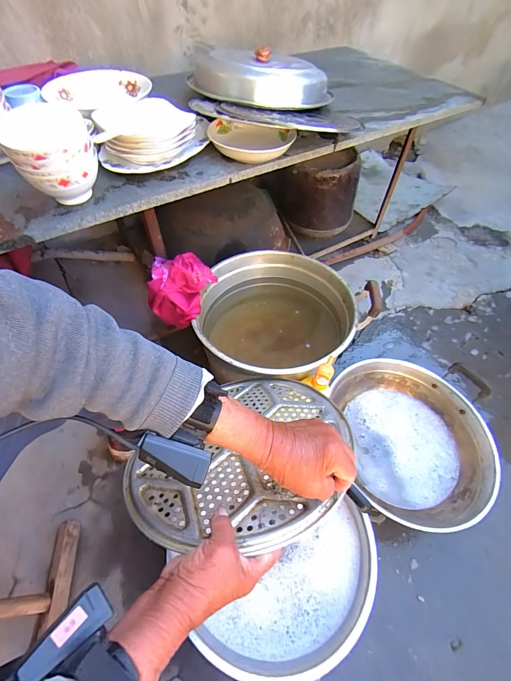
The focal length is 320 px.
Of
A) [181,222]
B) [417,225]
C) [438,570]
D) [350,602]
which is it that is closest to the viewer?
[350,602]

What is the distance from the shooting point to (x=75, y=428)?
29.45 inches

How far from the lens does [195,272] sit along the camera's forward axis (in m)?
0.655

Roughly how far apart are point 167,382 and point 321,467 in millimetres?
184

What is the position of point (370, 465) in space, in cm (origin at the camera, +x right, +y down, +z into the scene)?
(25.8, 28.2, 72.3)

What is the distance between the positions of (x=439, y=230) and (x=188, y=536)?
1.447 metres

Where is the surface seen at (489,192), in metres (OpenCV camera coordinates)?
(1.093, -0.693, 1.506)

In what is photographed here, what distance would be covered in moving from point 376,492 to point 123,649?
1.882 feet

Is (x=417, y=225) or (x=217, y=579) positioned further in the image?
(x=417, y=225)

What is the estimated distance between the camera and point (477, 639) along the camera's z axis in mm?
568

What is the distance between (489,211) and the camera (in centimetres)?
142.6

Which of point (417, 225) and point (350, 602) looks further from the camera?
point (417, 225)

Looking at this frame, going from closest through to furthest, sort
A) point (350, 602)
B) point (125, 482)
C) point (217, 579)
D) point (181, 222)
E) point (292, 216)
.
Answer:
point (217, 579) < point (125, 482) < point (350, 602) < point (181, 222) < point (292, 216)

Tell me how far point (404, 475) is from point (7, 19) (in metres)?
1.326

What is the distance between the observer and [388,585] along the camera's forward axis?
624mm

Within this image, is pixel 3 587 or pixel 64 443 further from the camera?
pixel 64 443

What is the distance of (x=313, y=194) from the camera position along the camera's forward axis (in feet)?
3.308

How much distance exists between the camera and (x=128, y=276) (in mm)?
1084

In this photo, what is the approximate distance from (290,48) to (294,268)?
32.24 inches

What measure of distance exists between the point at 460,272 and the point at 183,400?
121.4 centimetres

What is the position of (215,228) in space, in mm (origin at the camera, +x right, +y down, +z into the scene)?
(-116, -322, 926)

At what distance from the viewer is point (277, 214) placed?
3.590 ft

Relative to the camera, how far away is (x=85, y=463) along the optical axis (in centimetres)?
71.2
